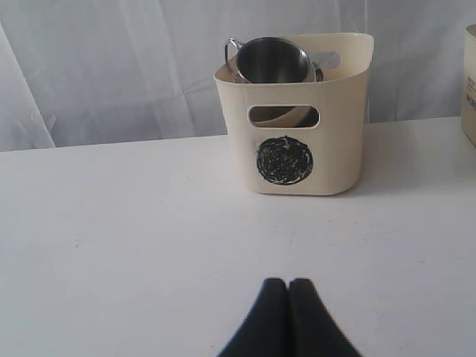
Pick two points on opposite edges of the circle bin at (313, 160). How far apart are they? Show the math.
Physical size ≈ 15.8 cm
Edge pixels: (223, 114), (364, 114)
Size in pixels = 364 - 223 = 141 px
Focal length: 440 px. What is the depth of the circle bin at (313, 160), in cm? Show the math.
Depth = focal length * physical size / size in pixels = 440 * 15.8 / 141 = 49.3 cm
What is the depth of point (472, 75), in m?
0.580
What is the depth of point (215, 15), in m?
0.704
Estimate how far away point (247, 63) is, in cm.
50.1
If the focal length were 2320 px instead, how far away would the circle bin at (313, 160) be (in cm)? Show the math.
Depth = focal length * physical size / size in pixels = 2320 * 15.8 / 141 = 260.0 cm
